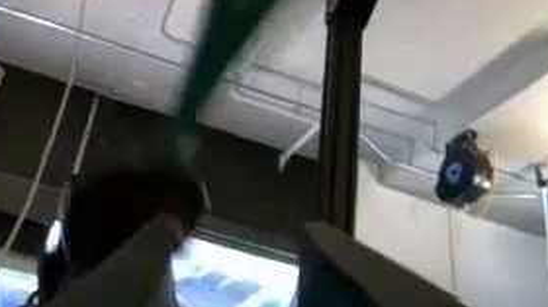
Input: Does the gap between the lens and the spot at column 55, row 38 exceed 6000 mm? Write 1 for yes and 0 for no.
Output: 0
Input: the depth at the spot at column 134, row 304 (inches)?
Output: 2.8 in
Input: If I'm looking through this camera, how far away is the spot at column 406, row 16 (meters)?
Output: 2.966 m
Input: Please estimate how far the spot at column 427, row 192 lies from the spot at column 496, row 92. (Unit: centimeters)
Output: 98.4 cm
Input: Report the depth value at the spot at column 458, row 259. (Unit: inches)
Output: 160.7 in
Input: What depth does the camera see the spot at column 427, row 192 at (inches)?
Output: 163.2 in
